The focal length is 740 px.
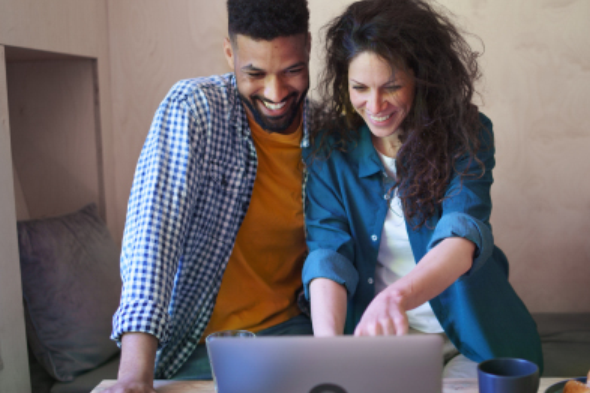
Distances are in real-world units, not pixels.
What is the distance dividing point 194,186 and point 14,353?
0.74 metres

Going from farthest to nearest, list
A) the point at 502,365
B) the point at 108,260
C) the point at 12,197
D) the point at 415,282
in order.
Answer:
1. the point at 108,260
2. the point at 12,197
3. the point at 415,282
4. the point at 502,365

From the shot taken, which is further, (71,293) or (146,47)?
(146,47)

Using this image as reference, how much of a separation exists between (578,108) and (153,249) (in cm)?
150

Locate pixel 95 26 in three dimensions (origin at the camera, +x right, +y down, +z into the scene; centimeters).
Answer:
(-61, -52, 230)

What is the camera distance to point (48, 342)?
1900mm

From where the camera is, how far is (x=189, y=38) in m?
2.35

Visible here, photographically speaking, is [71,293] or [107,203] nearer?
[71,293]

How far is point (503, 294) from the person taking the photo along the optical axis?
1.50m

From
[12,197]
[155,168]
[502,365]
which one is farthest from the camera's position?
[12,197]

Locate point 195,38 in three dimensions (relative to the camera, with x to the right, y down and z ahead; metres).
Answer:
(-0.31, -0.50, 2.35)

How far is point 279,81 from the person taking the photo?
150 cm

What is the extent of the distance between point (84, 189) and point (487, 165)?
136cm

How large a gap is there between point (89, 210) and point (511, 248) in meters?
1.30

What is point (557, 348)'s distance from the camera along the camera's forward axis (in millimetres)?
1894

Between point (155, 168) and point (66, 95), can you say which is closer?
point (155, 168)

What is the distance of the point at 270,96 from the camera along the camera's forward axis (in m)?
1.51

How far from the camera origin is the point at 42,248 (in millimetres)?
1964

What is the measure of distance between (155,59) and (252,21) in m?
0.99

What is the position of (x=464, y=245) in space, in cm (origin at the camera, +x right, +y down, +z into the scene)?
(29, 8, 124)

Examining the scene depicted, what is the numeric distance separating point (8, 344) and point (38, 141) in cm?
76

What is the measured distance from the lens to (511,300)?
1.51 m

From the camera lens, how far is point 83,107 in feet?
7.59
